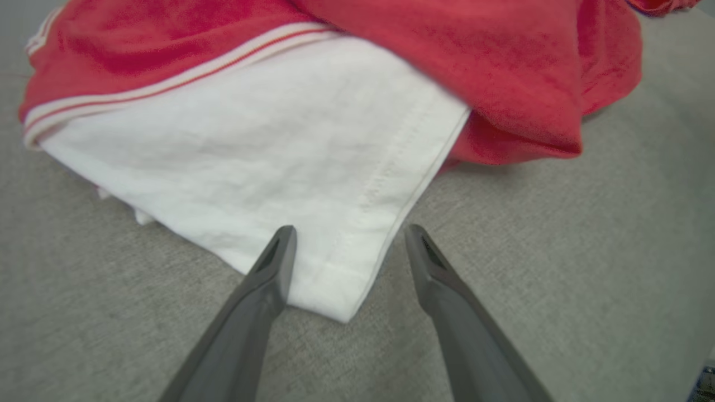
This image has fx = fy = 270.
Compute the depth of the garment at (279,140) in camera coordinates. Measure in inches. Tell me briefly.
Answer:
4.3 inches from the camera.
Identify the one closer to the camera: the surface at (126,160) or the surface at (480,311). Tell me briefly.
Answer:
Looks like the surface at (480,311).
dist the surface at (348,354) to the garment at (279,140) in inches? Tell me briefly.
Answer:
Roughly 3.4 inches.
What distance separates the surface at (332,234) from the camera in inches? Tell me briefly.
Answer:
4.4 inches or so.
